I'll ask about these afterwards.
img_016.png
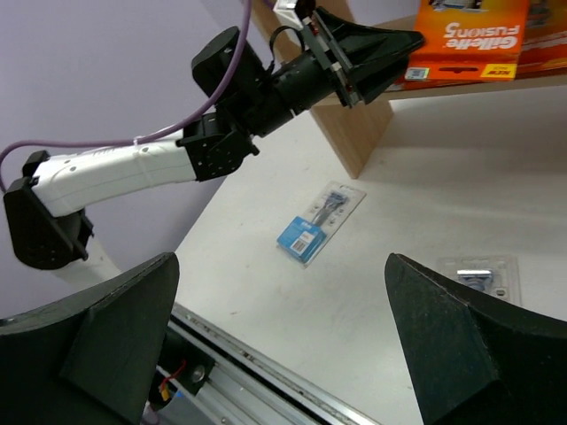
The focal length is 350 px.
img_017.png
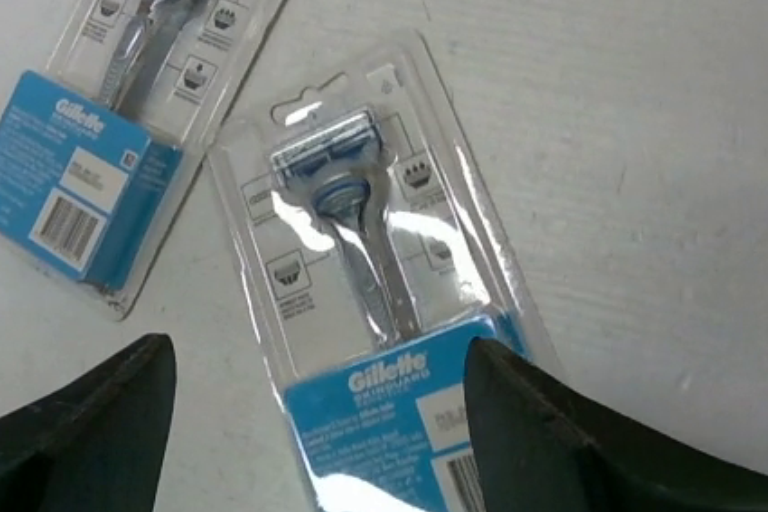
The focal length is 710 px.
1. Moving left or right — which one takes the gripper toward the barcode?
Left
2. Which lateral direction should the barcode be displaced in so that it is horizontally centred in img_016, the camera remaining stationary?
Left
